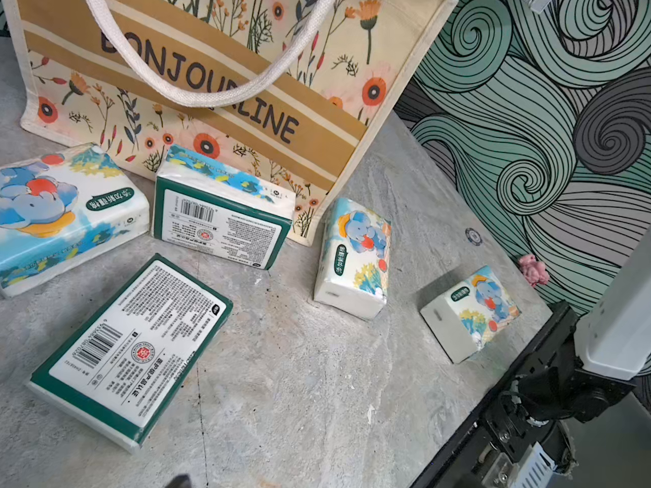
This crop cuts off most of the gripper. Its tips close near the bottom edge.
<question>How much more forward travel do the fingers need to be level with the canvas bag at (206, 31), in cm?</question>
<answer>About 34.0 centimeters.</answer>
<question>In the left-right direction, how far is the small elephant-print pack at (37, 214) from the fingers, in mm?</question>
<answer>246 millimeters left, approximately.</answer>
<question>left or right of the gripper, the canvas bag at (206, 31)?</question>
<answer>That's left.</answer>
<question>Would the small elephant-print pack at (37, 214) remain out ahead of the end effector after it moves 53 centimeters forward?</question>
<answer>No.</answer>
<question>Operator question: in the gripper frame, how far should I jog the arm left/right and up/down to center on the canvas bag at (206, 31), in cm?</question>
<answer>The gripper should go 11.4 centimeters left and 14.9 centimeters up.</answer>
